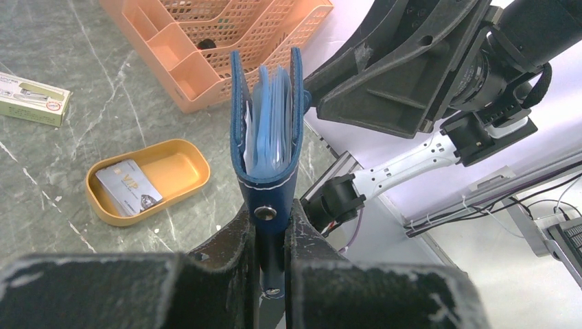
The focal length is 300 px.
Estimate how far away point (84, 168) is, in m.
0.462
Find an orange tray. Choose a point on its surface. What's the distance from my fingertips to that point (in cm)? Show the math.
Where the fingertips would meet: pixel (278, 201), depth ≈ 14.9 cm
Orange tray: pixel (172, 164), depth ≈ 55.0 cm
Forward = object depth - fingertip depth = 55.0 - 14.9 = 40.1 cm
Right of the fingertips ≈ -21.3 cm
Down from the fingertips ≈ -2.2 cm
Straight-line distance = √(forward² + right² + down²) = √(40.1² + (-21.3)² + (-2.2)²) = 45.5 cm
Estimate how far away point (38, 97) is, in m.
0.442
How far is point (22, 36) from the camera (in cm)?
51.2
